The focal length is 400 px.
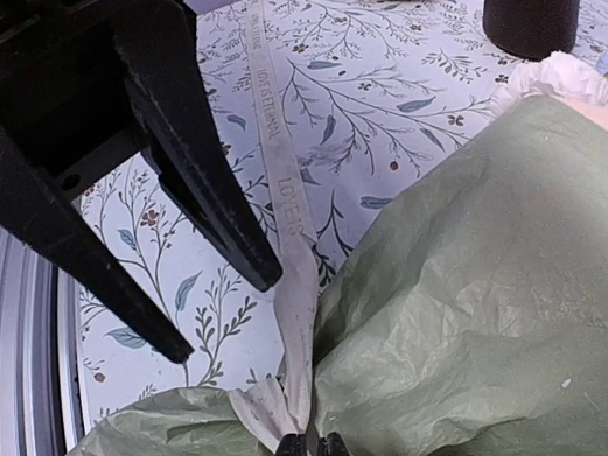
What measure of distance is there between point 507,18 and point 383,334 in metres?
0.33

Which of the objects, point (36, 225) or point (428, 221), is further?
point (428, 221)

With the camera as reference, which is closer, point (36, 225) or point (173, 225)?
point (36, 225)

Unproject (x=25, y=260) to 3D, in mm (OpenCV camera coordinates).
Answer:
(-239, 26, 282)

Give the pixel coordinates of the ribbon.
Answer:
(294, 259)

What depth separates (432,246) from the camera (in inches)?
4.96

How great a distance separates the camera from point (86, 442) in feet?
0.38

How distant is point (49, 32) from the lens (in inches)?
3.02

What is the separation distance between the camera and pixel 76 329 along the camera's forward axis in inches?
9.11

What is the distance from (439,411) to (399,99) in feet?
0.86

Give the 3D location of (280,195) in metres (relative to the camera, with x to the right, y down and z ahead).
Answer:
(-0.016, -0.022, 0.264)

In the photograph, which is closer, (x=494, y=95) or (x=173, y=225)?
(x=173, y=225)

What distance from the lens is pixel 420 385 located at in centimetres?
10.5

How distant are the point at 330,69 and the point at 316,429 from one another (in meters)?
0.32

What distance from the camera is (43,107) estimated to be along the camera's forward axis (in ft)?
0.28

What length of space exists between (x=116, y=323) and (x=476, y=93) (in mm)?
318

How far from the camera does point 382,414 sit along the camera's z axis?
106 millimetres

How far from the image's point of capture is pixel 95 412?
19.3 centimetres
